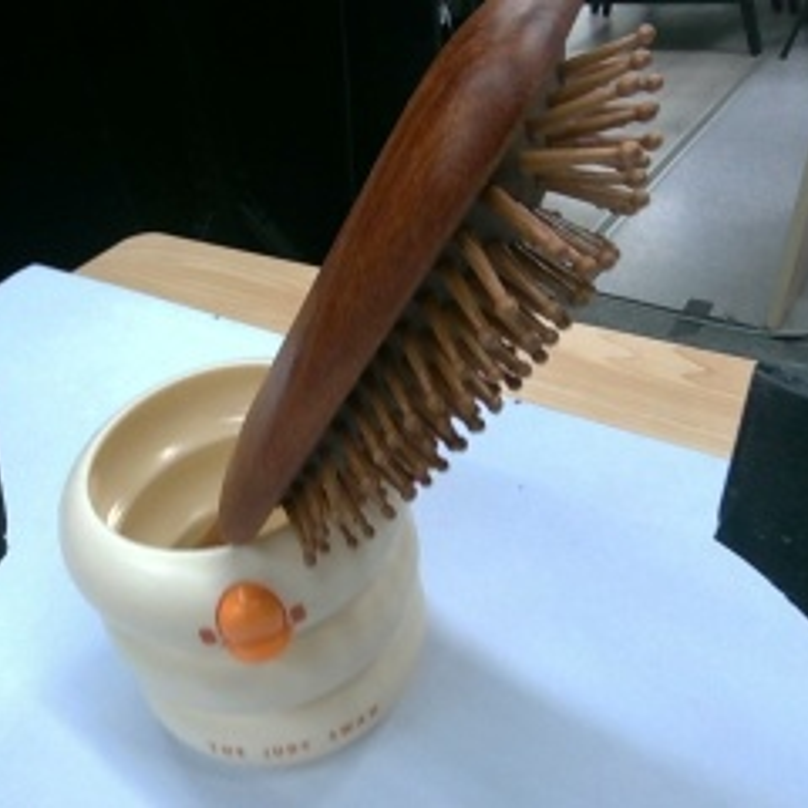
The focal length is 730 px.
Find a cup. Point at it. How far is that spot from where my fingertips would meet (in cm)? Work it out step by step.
Where the fingertips would meet: pixel (366, 445), depth ≈ 11.2 cm
Cup: pixel (247, 590), depth ≈ 17.6 cm
Ahead = object depth - fingertip depth = 17.6 - 11.2 = 6.4 cm
Right of the fingertips ≈ -2.4 cm
Down from the fingertips ≈ 3.9 cm
Distance = sqrt(ahead^2 + right^2 + down^2) = sqrt(6.4^2 + (-2.4)^2 + 3.9^2) = 7.9 cm
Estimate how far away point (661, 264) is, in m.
1.741
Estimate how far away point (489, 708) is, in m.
0.239
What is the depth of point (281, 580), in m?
0.178
